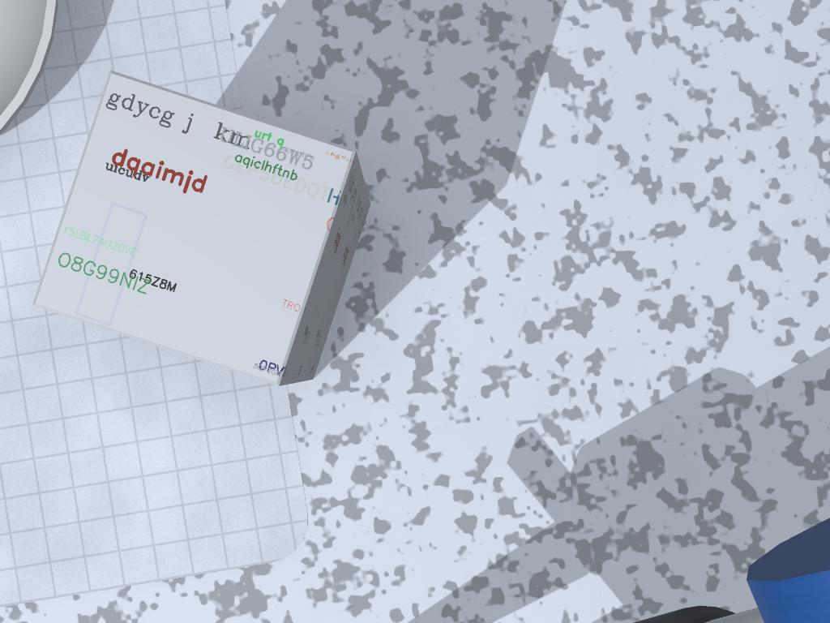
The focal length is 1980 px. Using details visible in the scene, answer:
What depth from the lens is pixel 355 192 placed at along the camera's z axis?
59.0cm

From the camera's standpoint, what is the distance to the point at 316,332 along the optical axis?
629mm

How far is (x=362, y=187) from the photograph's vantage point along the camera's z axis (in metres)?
0.622

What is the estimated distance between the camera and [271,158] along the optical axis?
528 mm

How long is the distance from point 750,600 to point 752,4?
0.214 metres

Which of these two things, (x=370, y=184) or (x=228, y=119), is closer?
(x=228, y=119)

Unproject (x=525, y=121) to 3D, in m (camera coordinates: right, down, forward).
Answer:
(0.040, -0.068, 0.714)

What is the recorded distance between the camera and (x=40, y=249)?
71.2 centimetres

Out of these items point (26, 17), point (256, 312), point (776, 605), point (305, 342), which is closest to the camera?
point (776, 605)

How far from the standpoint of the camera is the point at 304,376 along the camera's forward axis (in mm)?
642

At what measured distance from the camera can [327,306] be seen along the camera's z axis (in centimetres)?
64.5

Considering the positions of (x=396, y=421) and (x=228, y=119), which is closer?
(x=228, y=119)

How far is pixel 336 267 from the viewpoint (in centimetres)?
62.2

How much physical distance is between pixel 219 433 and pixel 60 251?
0.638 ft

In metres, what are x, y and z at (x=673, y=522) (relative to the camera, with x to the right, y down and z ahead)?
(0.093, 0.076, 0.711)

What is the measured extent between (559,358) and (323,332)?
0.298 feet

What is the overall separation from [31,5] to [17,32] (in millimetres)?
12
